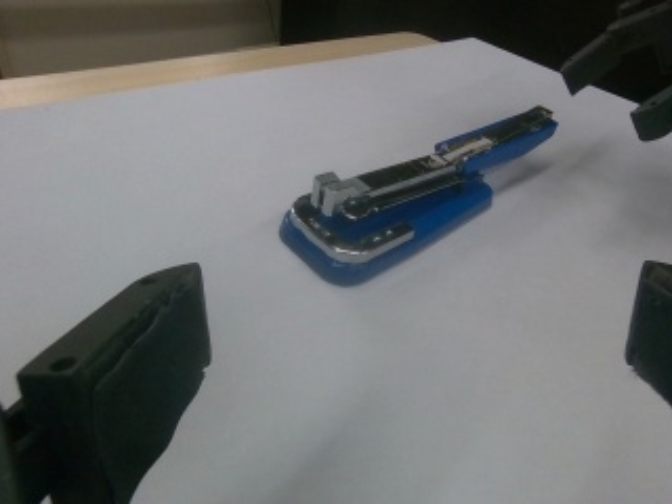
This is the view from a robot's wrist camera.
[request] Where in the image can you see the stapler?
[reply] column 418, row 194
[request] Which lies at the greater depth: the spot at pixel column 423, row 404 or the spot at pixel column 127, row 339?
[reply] The spot at pixel column 423, row 404.
